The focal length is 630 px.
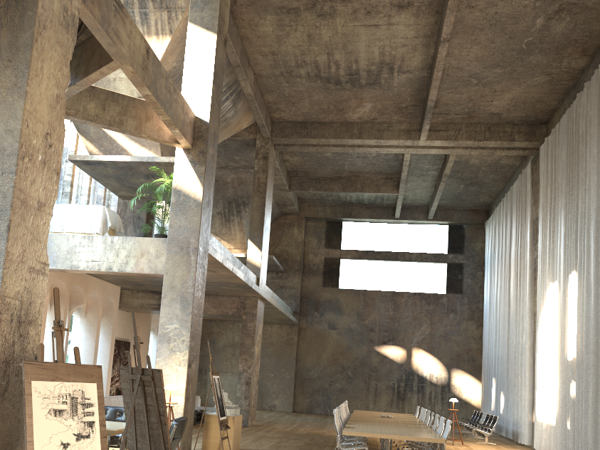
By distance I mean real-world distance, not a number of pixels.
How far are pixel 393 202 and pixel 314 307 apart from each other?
575cm

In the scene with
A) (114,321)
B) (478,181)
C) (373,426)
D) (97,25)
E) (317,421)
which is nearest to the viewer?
(97,25)

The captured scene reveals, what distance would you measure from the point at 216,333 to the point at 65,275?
1323 centimetres

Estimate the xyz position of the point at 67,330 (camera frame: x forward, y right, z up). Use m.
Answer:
(4.67, -1.78, -0.80)

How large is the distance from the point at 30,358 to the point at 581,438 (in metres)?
12.2

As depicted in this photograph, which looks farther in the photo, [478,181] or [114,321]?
[478,181]

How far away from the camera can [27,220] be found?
4.79 meters

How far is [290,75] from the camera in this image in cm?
1692

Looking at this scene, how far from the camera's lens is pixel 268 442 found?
554 inches

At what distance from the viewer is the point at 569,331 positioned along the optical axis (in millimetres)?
14639

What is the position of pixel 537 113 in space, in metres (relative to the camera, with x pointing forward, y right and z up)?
(18.26, 6.64, 3.08)

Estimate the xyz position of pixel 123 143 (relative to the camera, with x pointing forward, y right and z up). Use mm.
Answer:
(14863, -4146, 1897)

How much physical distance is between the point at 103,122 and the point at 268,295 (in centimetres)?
1085

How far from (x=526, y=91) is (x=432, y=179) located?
24.6 feet

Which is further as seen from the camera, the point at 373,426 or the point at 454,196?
the point at 454,196

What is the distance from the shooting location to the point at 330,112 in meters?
19.0

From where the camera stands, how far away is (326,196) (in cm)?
2732

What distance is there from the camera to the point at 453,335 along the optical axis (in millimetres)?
26883

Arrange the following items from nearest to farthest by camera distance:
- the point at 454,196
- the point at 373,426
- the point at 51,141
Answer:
the point at 51,141, the point at 373,426, the point at 454,196

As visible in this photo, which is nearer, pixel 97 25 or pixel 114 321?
pixel 97 25

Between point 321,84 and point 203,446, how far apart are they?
10.1 metres

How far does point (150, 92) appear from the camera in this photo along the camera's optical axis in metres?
9.78

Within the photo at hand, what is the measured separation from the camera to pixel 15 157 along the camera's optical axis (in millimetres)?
4681
